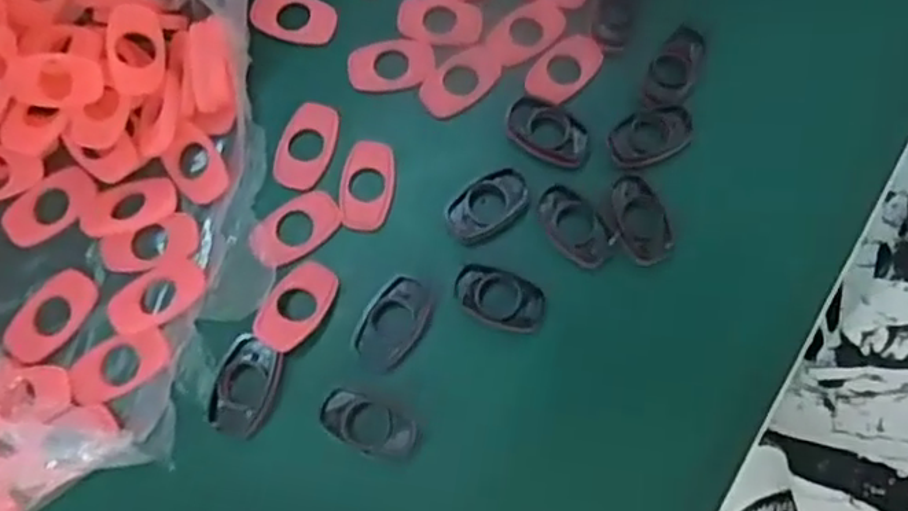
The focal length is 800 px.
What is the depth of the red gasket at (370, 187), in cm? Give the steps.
Endpoints: (374, 141), (359, 232)
Physical size ≈ 3.3 cm
Size in the image = √((374 - 359)² + (232 - 141)²) = 92 px
Depth = focal length · physical size / size in the image = 800 · 3.3 / 92 = 28.7 cm
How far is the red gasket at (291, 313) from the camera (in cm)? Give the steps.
Endpoints: (324, 265), (269, 348)
Physical size ≈ 3.4 cm
Size in the image = √((324 - 269)² + (348 - 265)²) = 100 px
Depth = focal length · physical size / size in the image = 800 · 3.4 / 100 = 27.2 cm
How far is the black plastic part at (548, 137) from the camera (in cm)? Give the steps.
Endpoints: (507, 119), (589, 147)
Physical size ≈ 3.2 cm
Size in the image = √((589 - 507)² + (147 - 119)²) = 87 px
Depth = focal length · physical size / size in the image = 800 · 3.2 / 87 = 29.4 cm
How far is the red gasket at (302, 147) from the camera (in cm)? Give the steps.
Endpoints: (325, 104), (289, 190)
Physical size ≈ 3.4 cm
Size in the image = √((325 - 289)² + (190 - 104)²) = 93 px
Depth = focal length · physical size / size in the image = 800 · 3.4 / 93 = 29.2 cm
